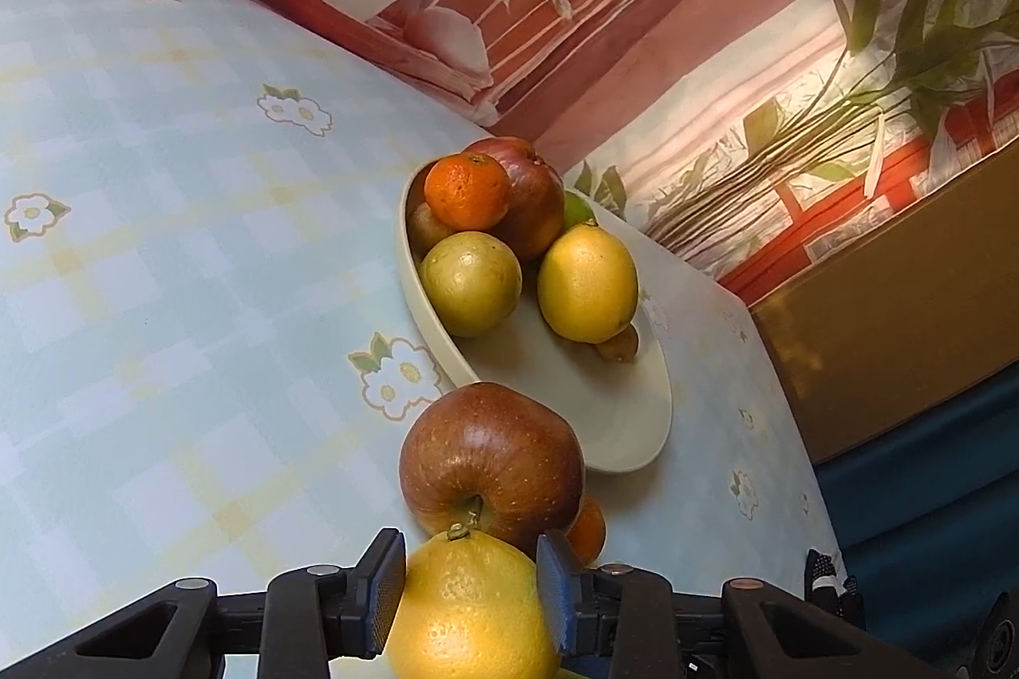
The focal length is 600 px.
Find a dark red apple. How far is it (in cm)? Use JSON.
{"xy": [491, 462], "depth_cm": 17.3}
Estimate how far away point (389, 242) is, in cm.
26.3
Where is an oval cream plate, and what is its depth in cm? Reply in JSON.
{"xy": [629, 414], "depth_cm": 30.7}
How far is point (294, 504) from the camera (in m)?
0.175
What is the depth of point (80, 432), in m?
0.139
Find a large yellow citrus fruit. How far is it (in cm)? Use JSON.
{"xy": [473, 629], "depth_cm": 13.3}
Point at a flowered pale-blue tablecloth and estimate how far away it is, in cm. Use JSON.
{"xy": [82, 262], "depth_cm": 15.9}
